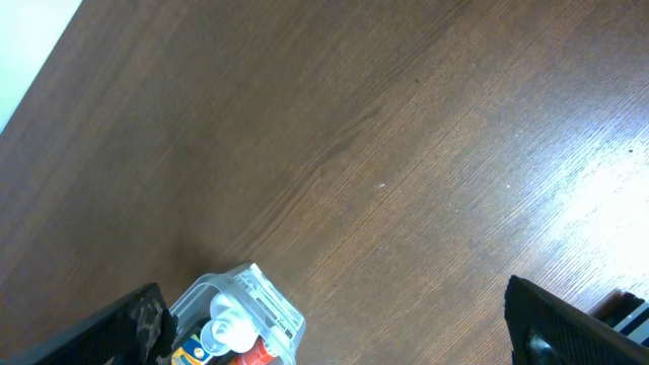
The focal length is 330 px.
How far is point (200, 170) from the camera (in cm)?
43.1
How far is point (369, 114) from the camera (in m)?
0.38
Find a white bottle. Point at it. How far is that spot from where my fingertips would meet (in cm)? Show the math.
Where the fingertips would meet: at (320, 302), depth ≈ 9.5 cm
White bottle: at (228, 334), depth ≈ 35.0 cm
Ahead = object depth - fingertip depth = 35.0 - 9.5 = 25.5 cm
Right of the fingertips ≈ -9.9 cm
Down from the fingertips ≈ 12.8 cm
Straight-line distance = sqrt(ahead^2 + right^2 + down^2) = sqrt(25.5^2 + (-9.9)^2 + 12.8^2) = 30.2 cm
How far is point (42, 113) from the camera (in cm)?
48.3
